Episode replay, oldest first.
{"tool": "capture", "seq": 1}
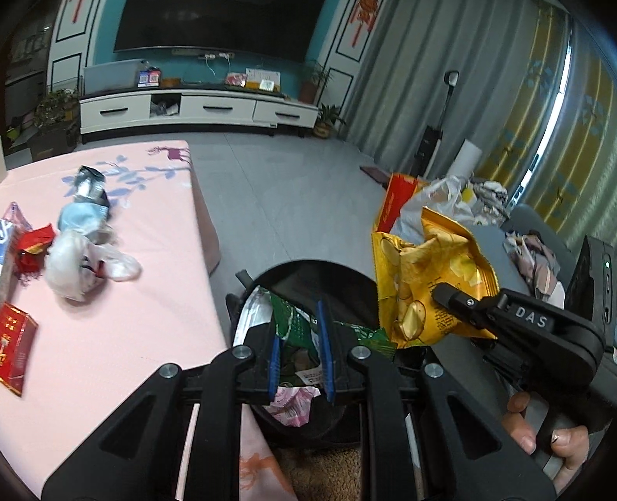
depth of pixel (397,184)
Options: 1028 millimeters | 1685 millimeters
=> 1028 millimeters
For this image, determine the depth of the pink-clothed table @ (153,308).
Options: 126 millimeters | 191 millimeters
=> 191 millimeters
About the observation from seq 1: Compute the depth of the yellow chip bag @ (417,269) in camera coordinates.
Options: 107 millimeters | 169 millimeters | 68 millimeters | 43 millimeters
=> 169 millimeters
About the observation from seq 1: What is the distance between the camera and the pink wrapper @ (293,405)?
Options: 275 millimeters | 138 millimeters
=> 275 millimeters
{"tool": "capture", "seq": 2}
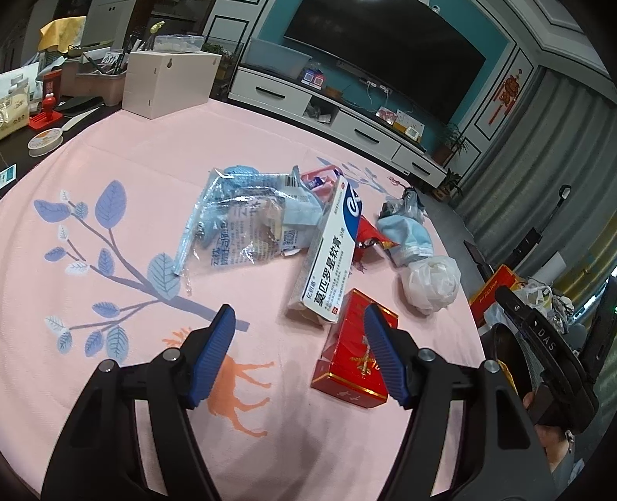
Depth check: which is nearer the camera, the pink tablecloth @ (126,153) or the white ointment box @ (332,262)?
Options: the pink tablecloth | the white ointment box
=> the white ointment box
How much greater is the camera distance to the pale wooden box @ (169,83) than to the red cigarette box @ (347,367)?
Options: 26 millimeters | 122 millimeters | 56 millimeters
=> 122 millimeters
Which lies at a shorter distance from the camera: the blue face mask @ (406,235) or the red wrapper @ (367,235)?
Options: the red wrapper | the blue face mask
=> the red wrapper
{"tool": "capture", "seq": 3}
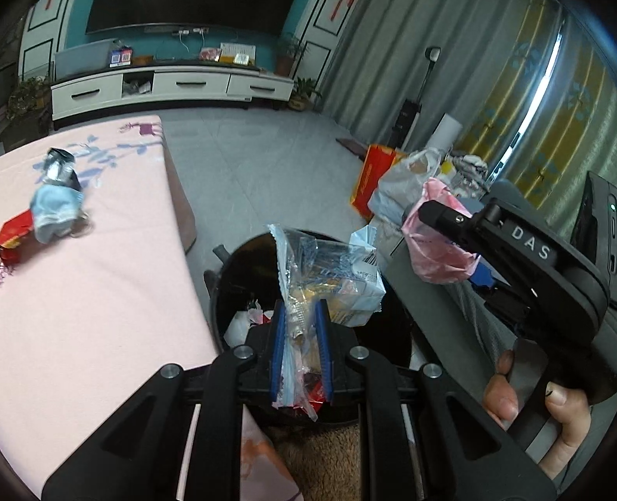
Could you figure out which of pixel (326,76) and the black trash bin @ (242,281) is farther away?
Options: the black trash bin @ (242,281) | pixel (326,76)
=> pixel (326,76)
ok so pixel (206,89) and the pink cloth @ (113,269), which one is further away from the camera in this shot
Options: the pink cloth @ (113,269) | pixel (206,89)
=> pixel (206,89)
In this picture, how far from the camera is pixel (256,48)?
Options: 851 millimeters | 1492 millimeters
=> 1492 millimeters
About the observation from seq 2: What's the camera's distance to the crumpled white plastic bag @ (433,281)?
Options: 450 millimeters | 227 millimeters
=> 227 millimeters
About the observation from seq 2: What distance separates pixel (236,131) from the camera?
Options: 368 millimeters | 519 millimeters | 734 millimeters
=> 368 millimeters
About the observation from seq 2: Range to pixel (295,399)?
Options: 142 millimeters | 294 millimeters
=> 142 millimeters
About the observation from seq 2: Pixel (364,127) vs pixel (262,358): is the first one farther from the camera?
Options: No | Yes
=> Yes
